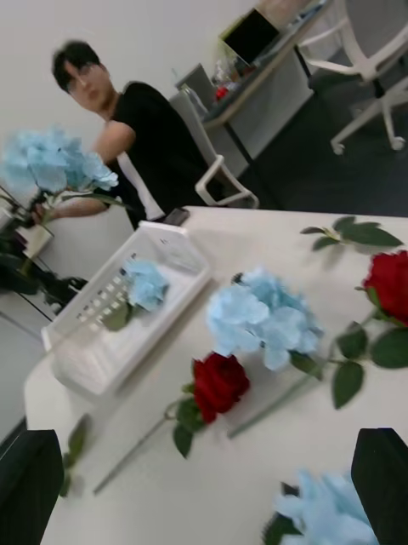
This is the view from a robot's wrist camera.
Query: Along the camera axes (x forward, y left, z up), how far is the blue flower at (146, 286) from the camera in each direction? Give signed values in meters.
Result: (0.724, 0.115, -0.028)
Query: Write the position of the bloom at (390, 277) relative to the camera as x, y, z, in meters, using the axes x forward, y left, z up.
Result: (0.364, -0.209, -0.004)
